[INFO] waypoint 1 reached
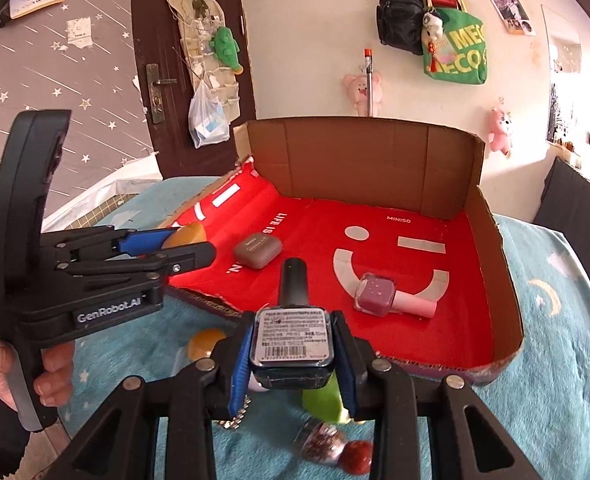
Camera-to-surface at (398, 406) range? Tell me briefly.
Around 2.1 inches.

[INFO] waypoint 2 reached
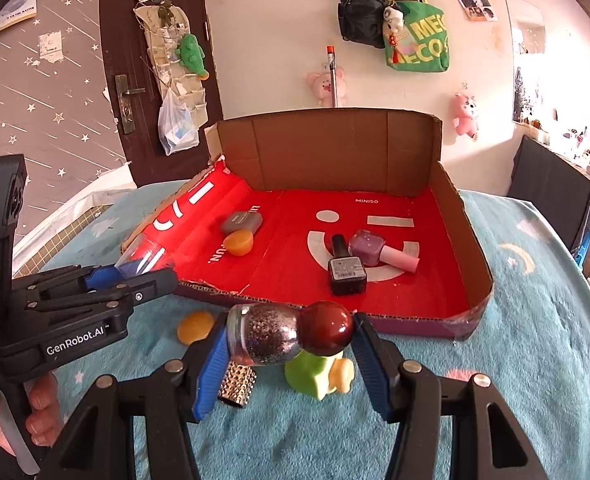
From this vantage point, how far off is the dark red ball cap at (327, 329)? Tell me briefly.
3.9 inches, roughly.

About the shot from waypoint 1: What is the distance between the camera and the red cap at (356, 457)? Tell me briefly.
Approximately 4.2 inches.

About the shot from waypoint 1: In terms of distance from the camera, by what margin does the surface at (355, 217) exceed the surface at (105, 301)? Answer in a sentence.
I'd say 10.7 inches.

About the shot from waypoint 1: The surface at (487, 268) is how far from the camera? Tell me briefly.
Looks like 7.7 inches.

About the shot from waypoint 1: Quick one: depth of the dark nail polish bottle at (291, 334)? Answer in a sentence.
It's roughly 3.9 inches from the lens.

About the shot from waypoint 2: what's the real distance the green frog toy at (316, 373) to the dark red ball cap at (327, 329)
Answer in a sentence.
The distance is about 2.6 inches.

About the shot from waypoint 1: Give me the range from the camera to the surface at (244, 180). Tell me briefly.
Maybe 15.9 inches.

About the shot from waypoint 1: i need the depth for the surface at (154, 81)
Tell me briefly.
Approximately 28.9 inches.

